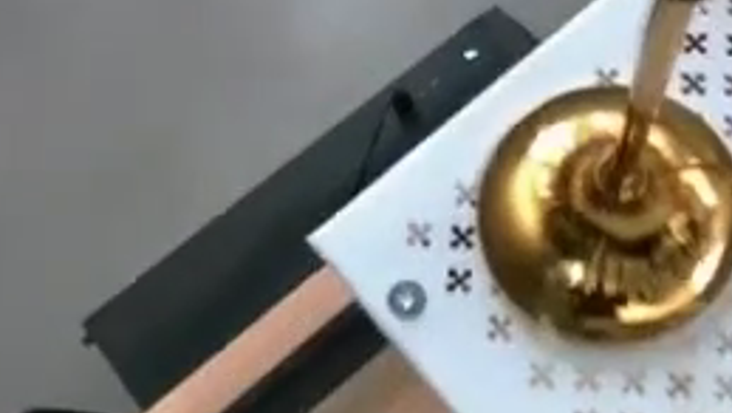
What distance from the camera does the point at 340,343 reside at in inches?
15.08

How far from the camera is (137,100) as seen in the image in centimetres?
140.8

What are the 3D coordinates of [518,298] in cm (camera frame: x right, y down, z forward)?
(3.8, 2.3, 22.2)

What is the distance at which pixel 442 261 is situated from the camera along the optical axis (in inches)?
9.18

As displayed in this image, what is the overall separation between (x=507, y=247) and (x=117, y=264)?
1178mm

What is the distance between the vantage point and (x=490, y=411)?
22.0cm

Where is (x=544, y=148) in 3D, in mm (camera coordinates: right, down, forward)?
(44, -14, 225)

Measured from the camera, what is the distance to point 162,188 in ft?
4.453

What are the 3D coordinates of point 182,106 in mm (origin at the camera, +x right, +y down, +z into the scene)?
(-261, -141, 1391)

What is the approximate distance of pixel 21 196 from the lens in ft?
4.576

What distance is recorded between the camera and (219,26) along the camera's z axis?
142.0cm

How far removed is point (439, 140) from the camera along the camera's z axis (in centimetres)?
24.3

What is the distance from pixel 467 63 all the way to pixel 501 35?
0.127 ft

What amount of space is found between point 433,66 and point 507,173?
1.802 ft

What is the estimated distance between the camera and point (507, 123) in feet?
0.789

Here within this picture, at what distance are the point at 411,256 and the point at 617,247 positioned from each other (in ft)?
0.174
